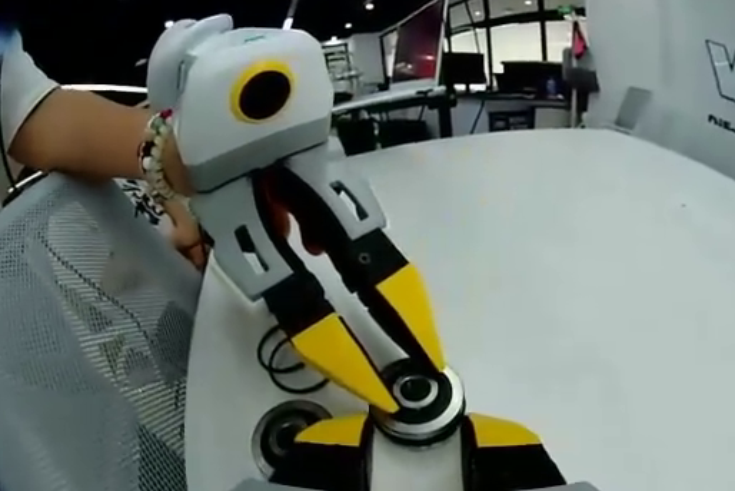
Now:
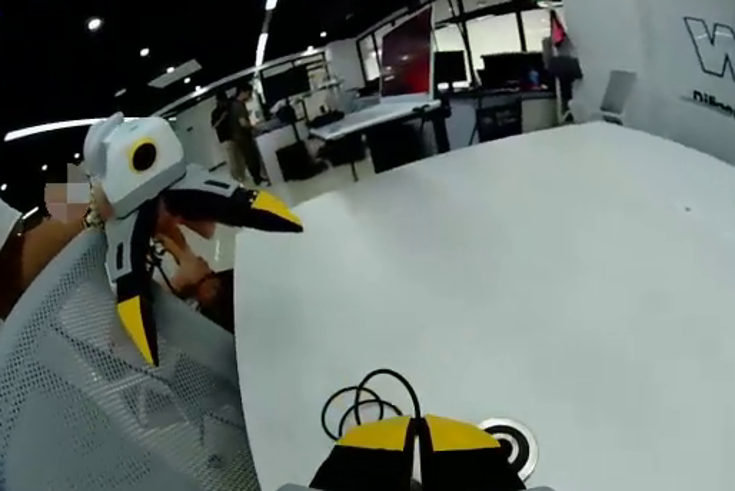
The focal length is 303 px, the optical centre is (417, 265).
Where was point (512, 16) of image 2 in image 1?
[536, 25]
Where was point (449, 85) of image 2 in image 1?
[466, 86]
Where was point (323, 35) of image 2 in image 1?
[348, 26]
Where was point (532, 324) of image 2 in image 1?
[499, 283]
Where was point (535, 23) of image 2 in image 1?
[559, 36]
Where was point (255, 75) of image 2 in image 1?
hidden
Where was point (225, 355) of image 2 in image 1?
[189, 292]
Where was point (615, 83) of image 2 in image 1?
[631, 100]
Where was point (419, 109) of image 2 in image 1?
[423, 93]
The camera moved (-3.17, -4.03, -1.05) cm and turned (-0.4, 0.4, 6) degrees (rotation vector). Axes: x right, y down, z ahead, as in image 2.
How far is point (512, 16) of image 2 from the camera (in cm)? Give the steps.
In image 1: (536, 25)
Lens distortion: too large to triangulate
Depth ≈ 219.6 cm
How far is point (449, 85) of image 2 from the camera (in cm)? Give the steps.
In image 1: (466, 86)
Lens distortion: too large to triangulate
Depth ≈ 215.0 cm
